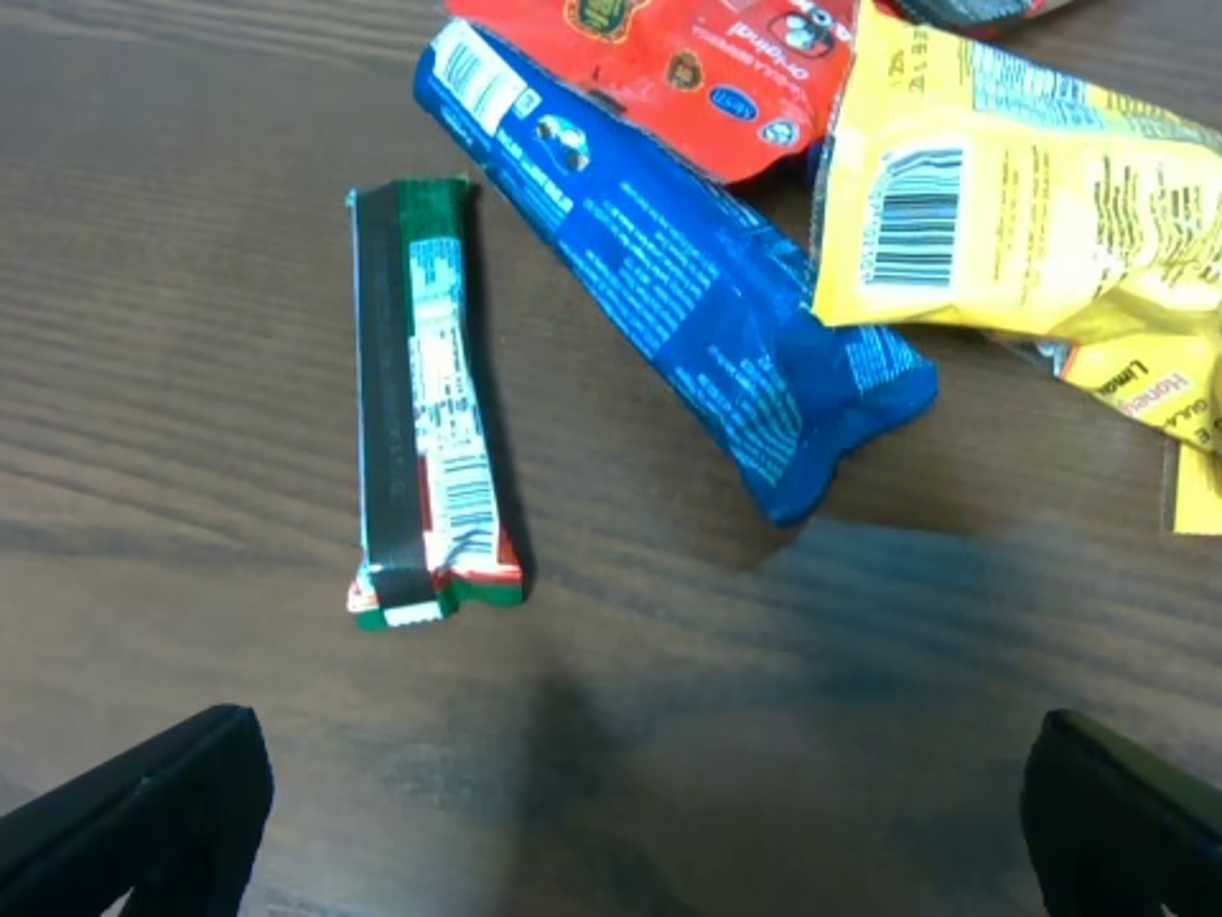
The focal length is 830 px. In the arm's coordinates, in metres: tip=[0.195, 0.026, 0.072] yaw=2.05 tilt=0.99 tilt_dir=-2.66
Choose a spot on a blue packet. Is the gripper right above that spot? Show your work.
Blue packet: at (795, 385)
Where the gripper would land: (634, 838)
Gap right in the picture ~ 0.035 m
Gap up in the picture ~ 0.089 m
Picture right, in the arm's axes = (cos(yaw), sin(yaw)) = (cos(2.05), sin(2.05)) = (-0.461, 0.887)
Picture up, in the arm's axes = (-sin(yaw), cos(yaw)) = (-0.887, -0.461)
Move = gap right * picture right + gap up * picture up = 0.035 * (-0.461, 0.887) + 0.089 * (-0.887, -0.461) = (-0.095, -0.010) m
Goal = tip + move = (0.195, 0.026) + (-0.095, -0.010) = (0.100, 0.016) m
Length of the move = sqrt((-0.095)**2 + (-0.010)**2) = 0.096 m
Lined up (within 0.02 m)? 0.096 >= 0.02, so no
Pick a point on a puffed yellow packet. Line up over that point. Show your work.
Puffed yellow packet: at (1045, 215)
Where the gripper would land: (634, 838)
Gap right in the picture ~ 0.088 m
Gap up in the picture ~ 0.118 m
Picture right, in the arm's axes = (cos(yaw), sin(yaw)) = (cos(2.05), sin(2.05)) = (-0.461, 0.887)
Picture up, in the arm's axes = (-sin(yaw), cos(yaw)) = (-0.887, -0.461)
Move = gap right * picture right + gap up * picture up = 0.088 * (-0.461, 0.887) + 0.118 * (-0.887, -0.461) = (-0.145, 0.024) m
Goal = tip + move = (0.195, 0.026) + (-0.145, 0.024) = (0.050, 0.050) m
Length of the move = sqrt((-0.145)**2 + 0.024**2) = 0.147 m
Lined up already (within 0.02 m)? 0.147 >= 0.02, so no
